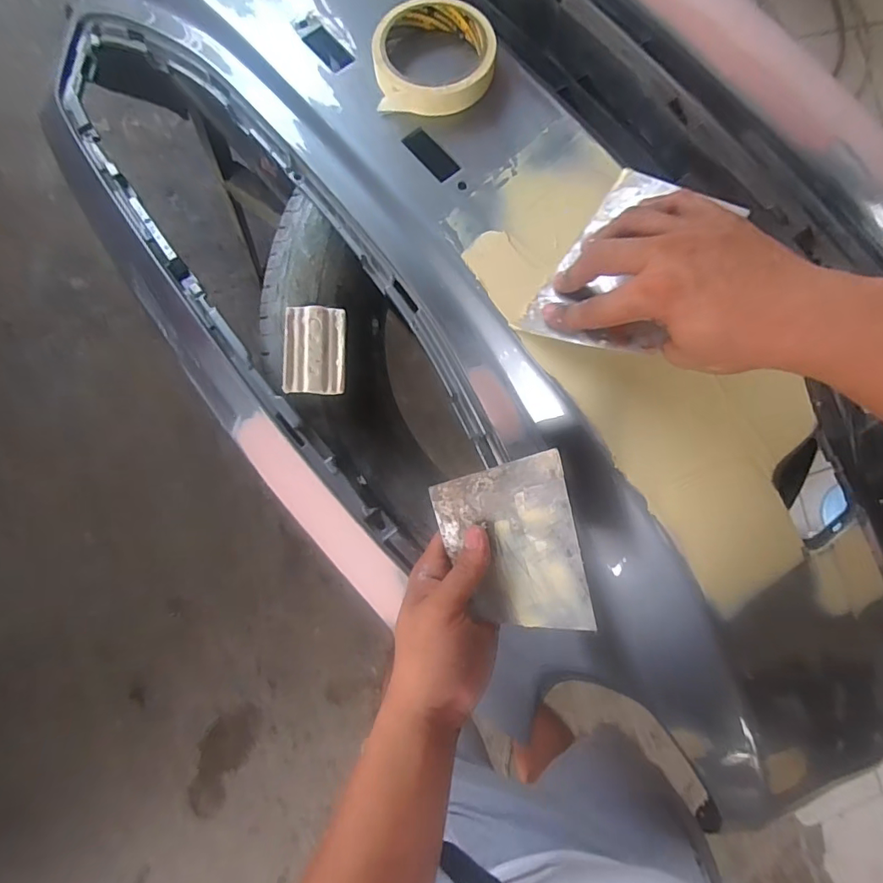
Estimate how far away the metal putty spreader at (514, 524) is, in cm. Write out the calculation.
Edge pixels: (548, 449), (588, 632)
Actual size ≈ 12.3 cm
Size in the image = √((588 - 548)² + (632 - 449)²) = 187 px
Focal length ≈ 510 px
Distance = focal length × actual size / size in the image = 510 × 12.3 / 187 = 33.5 cm
